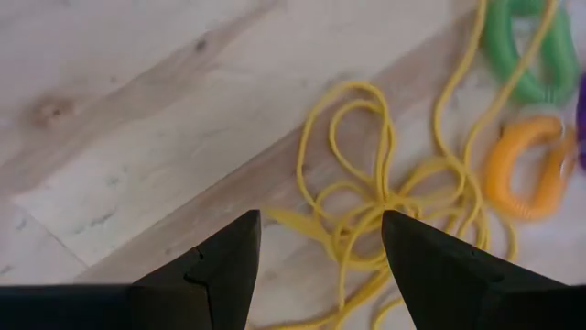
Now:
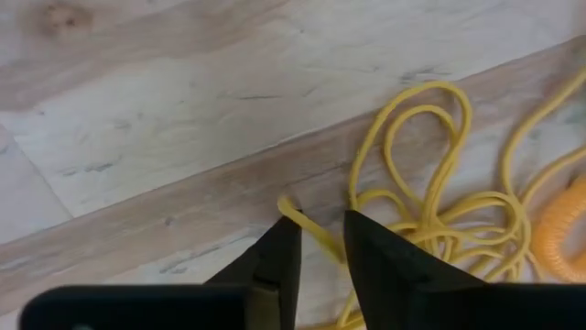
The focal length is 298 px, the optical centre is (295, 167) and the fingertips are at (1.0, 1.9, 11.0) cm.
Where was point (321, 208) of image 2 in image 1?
[294, 208]
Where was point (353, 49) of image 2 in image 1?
[278, 74]
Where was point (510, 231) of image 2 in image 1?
[459, 189]
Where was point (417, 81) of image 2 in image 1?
[337, 85]
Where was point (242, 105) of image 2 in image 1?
[204, 141]
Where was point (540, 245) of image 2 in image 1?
[493, 192]
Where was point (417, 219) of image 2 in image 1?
[374, 198]
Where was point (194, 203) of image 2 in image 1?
[186, 230]
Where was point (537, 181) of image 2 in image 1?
[468, 140]
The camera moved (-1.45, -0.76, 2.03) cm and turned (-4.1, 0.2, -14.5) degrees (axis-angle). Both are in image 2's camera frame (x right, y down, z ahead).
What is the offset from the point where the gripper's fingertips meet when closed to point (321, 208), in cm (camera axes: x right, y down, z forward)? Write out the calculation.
Same point in image 1: (294, 208)
Lens distortion: small
With the camera's turn undone = (294, 208) rotated by (4.1, -0.2, 14.5) degrees = (285, 185)
Shift in x = 285 - 321 = -36 px
Pixels from centre = 285 - 295 = -10 px
Depth = (focal length * move right - pixels from centre * move ahead) / shift = (298 * (-1.45) - (-10) * 2.03) / (-36) = (-432.1 - (-20.3)) / (-36) = -411.8 / (-36) = 11.4 cm
Right of the camera = (x - centre x) * depth / focal length = (321 - 295) * 11.4 / 298 = 1.0 cm
Down from the camera = (y - centre y) * depth / focal length = (208 - 167) * 11.4 / 298 = 1.6 cm
From the fingertips = (right, down, depth) - fingertips = (1.0, 1.6, 11.4) - (1.0, 1.9, 11.0) = (0.0, -0.3, 0.4) cm
Between the fingers? maybe
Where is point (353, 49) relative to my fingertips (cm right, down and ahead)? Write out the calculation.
Same point in image 1: (278, 74)
Lens distortion: small
With the camera's turn undone = (278, 74) rotated by (4.1, -0.2, 14.5) degrees = (304, 49)
Shift in x = 304 - 353 = -49 px
Pixels from centre = 304 - 295 = 9 px
Depth = (focal length * move right - pixels from centre * move ahead) / shift = (298 * (-1.45) - 9 * 2.03) / (-49) = (-432.1 - 18.27) / (-49) = -450.37 / (-49) = 9.2 cm
Right of the camera = (x - centre x) * depth / focal length = (353 - 295) * 9.2 / 298 = 1.8 cm
Down from the camera = (y - centre y) * depth / focal length = (49 - 167) * 9.2 / 298 = -3.6 cm
From the fingertips = (right, down, depth) - fingertips = (1.8, -3.6, 9.2) - (1.0, 1.9, 11.0) = (0.8, -5.5, -1.8) cm
Between the fingers? no
